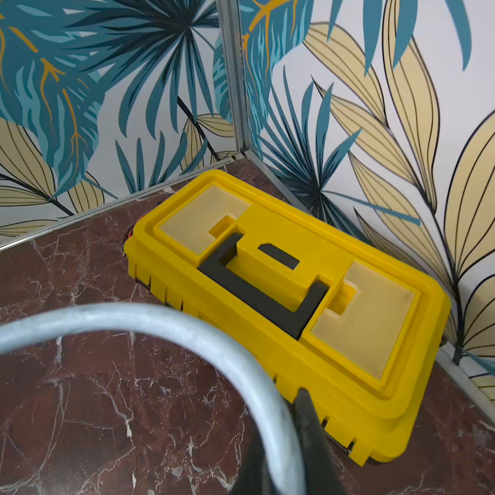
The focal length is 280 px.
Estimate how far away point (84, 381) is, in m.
0.395
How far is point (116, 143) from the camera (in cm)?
61.2
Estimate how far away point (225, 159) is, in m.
0.795
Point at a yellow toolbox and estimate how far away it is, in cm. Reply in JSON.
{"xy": [334, 313], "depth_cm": 26.6}
